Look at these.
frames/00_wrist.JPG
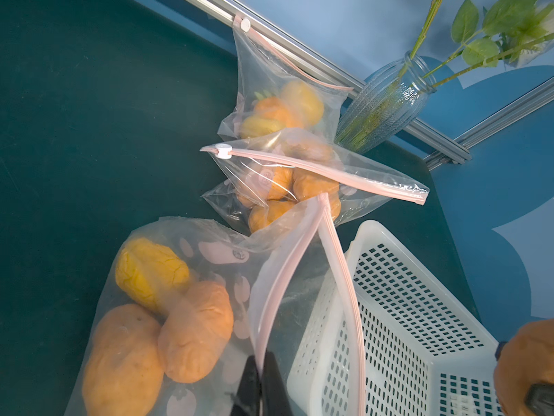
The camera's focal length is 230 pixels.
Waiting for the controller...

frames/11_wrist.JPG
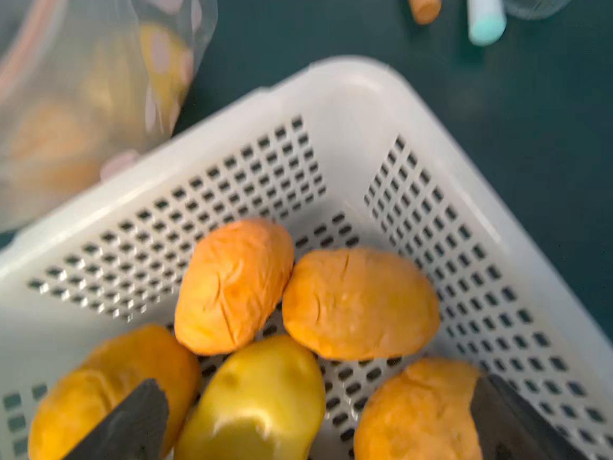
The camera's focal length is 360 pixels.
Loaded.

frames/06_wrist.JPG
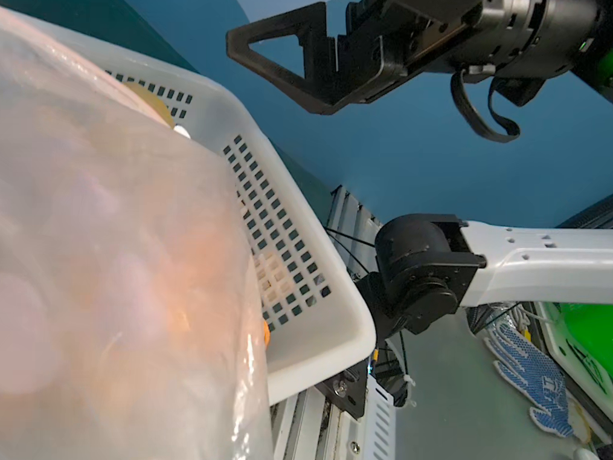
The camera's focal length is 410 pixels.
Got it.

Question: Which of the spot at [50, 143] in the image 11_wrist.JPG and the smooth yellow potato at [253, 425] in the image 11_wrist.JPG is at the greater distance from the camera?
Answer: The smooth yellow potato at [253, 425] in the image 11_wrist.JPG lies farther out.

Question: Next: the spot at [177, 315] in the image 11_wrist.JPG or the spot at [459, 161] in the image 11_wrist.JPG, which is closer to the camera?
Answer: The spot at [459, 161] in the image 11_wrist.JPG, by the look of it.

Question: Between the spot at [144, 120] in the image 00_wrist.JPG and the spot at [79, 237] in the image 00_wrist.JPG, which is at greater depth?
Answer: It would be the spot at [144, 120] in the image 00_wrist.JPG.

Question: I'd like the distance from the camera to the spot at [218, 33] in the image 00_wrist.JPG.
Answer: Roughly 0.437 m.

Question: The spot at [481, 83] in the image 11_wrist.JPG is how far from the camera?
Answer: Approximately 0.285 m.

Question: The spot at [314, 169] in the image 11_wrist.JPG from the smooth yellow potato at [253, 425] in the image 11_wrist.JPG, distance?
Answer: Roughly 0.143 m.

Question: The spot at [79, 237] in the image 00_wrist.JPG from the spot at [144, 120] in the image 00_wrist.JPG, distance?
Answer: They're about 0.164 m apart.

